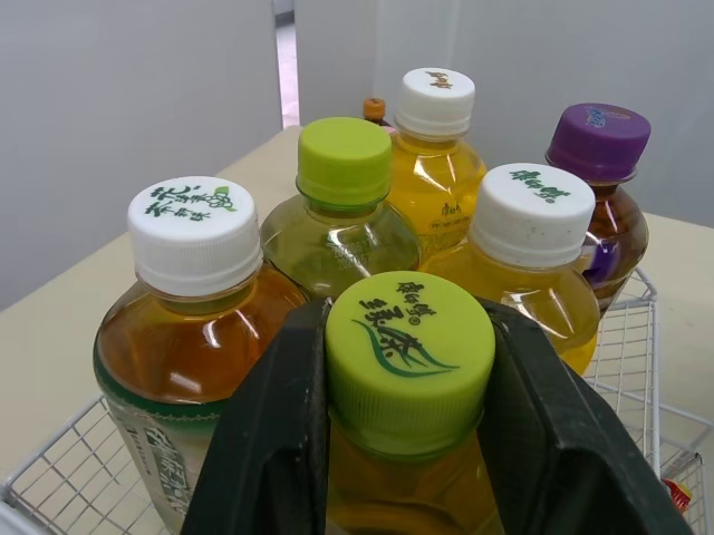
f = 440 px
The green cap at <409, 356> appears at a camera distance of 0.074 m.
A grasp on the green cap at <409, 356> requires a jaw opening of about 0.027 m.
